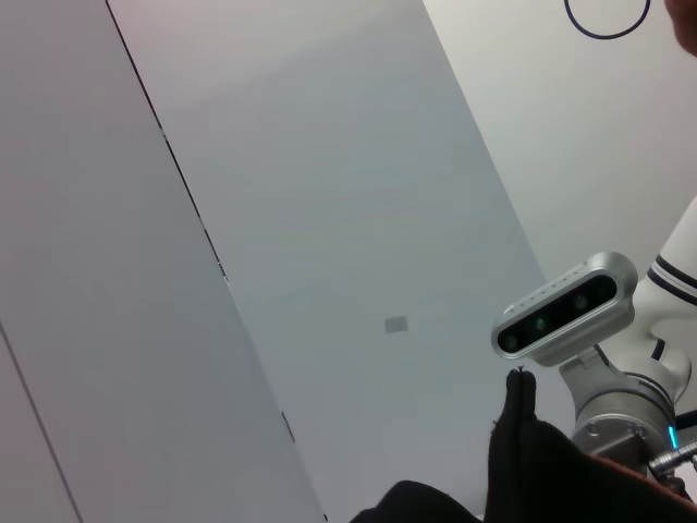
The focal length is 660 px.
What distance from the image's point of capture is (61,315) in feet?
2.082

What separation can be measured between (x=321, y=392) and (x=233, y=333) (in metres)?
0.151

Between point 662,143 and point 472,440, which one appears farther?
point 662,143

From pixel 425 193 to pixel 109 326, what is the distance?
0.448m

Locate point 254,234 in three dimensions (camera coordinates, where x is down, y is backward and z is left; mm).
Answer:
(-44, -959, 126)

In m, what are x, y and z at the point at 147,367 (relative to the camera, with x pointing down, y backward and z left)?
(0.111, -0.722, 0.210)

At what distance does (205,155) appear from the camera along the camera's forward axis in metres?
0.970

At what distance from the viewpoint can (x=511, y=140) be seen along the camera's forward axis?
207.9 centimetres

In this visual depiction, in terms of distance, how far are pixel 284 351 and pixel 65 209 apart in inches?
14.62

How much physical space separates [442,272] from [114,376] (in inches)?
17.72

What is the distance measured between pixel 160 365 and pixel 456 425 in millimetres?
411

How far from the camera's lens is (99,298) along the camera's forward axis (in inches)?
27.43

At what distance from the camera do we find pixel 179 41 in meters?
0.973

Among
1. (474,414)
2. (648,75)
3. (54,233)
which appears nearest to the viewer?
(54,233)

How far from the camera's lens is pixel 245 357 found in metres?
0.930

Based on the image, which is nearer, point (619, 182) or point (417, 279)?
point (417, 279)

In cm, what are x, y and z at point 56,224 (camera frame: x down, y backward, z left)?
(-4.1, -68.3, 29.1)

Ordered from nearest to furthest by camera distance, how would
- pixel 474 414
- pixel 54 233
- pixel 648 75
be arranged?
pixel 54 233 < pixel 474 414 < pixel 648 75

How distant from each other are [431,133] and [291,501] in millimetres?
530

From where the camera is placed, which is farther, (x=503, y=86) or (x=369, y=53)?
(x=503, y=86)

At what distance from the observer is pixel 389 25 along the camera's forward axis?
0.913 metres

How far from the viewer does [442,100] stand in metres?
0.904

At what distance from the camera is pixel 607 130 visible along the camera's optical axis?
202.3 centimetres
